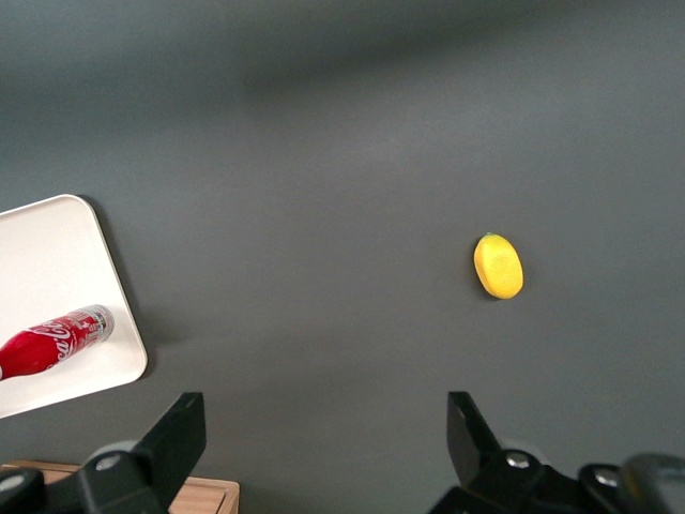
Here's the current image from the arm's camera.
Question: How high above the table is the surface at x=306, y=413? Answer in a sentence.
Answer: Its height is 0.0 in.

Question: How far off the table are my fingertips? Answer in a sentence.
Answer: The tips are 15.2 in up.

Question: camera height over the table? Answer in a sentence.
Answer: It's 21.0 in up.

